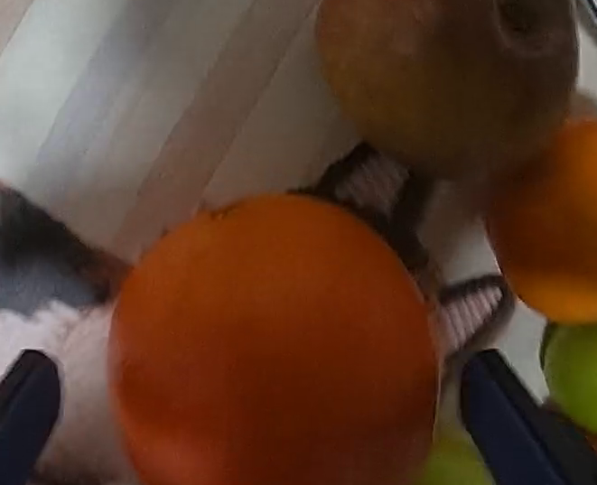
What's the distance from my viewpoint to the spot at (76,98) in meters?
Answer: 0.125
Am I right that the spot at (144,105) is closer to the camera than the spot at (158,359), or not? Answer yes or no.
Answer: No.
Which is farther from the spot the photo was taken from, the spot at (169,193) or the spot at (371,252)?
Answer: spot at (169,193)
